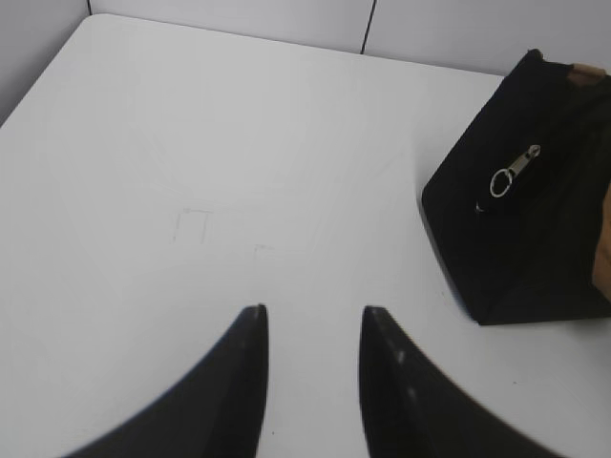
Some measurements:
How much further away from here is the bag at x=524, y=258 than the surface at x=53, y=436 in m?
Answer:
0.051m
How far away from the viewer does the surface at x=213, y=23 sit in m?
Answer:
0.703m
Give the depth of the surface at x=353, y=69 relative to the camera. In m, please.
Answer:
0.691m
Find the distance between the surface at x=98, y=51 and the camera. In m, please.
Answer:
0.629m
The surface at x=253, y=210 or the surface at x=306, y=114, which one's closer?
Answer:
The surface at x=253, y=210
I want to know how far the surface at x=160, y=218 is from the camera. In m, please.
Answer:
0.449m
Can you measure the surface at x=98, y=51 to the bag at x=524, y=258 in m?
Answer:
0.576m
